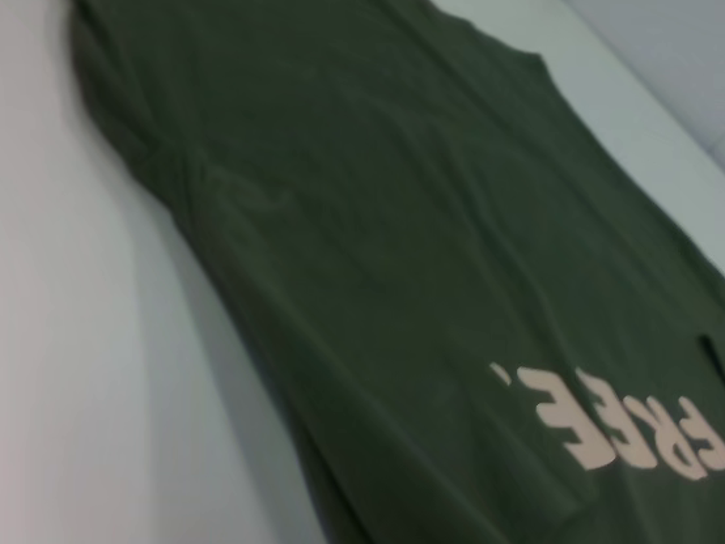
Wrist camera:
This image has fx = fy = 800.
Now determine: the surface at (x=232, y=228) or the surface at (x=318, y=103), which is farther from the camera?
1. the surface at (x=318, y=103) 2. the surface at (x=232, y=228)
1
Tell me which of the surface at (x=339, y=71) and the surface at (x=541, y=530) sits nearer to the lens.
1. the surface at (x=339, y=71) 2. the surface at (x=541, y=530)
2
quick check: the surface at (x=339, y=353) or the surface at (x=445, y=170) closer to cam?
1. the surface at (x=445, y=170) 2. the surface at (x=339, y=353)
2
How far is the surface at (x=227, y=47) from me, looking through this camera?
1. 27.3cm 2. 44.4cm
2
